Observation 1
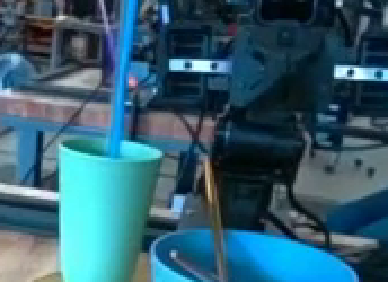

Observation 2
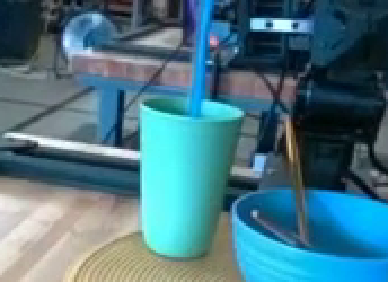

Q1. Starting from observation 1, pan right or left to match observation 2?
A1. left

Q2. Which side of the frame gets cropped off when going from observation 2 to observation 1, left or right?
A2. left

